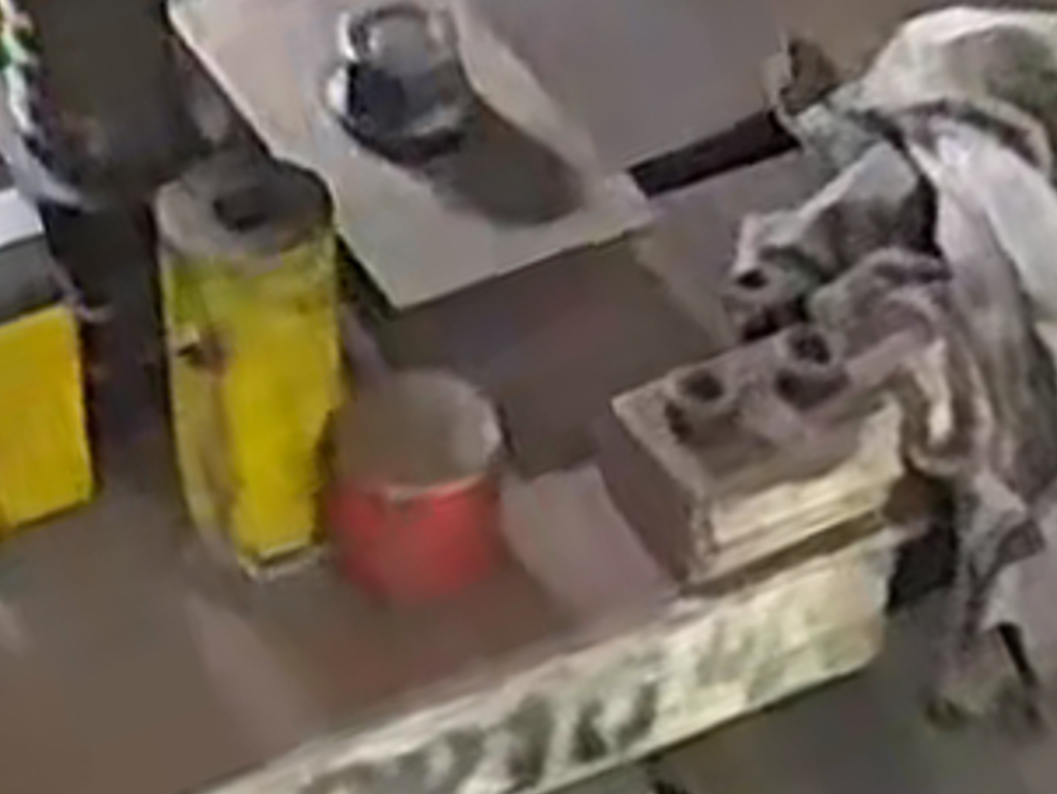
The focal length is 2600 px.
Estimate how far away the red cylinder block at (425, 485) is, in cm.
61.8
